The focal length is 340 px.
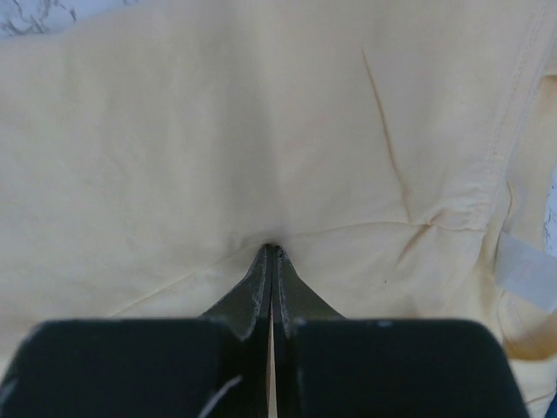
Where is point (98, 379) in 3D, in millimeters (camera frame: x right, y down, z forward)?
(-16, 15, 30)

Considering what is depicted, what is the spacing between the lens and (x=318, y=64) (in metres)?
0.133

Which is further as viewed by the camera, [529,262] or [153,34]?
[529,262]

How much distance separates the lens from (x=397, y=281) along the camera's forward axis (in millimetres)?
161

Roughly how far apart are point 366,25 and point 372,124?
3.8 centimetres

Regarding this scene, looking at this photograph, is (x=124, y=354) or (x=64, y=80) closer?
(x=124, y=354)

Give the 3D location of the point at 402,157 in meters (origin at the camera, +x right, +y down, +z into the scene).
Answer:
(0.054, -0.023, 0.146)

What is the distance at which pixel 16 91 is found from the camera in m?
0.120

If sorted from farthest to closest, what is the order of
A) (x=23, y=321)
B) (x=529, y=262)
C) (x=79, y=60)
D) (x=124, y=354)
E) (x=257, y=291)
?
(x=529, y=262), (x=23, y=321), (x=79, y=60), (x=257, y=291), (x=124, y=354)

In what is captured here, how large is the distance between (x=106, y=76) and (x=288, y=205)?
85mm

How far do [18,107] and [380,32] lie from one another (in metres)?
0.139

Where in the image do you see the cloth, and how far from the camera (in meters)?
[218,131], 0.135 meters

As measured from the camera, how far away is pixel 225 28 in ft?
0.409

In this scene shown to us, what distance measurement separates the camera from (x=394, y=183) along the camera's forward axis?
0.489 feet

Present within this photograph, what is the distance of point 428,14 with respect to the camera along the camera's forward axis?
13.4 cm

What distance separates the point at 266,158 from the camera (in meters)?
0.139

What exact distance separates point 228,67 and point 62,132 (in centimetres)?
6.7

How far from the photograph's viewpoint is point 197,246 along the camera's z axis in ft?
0.475
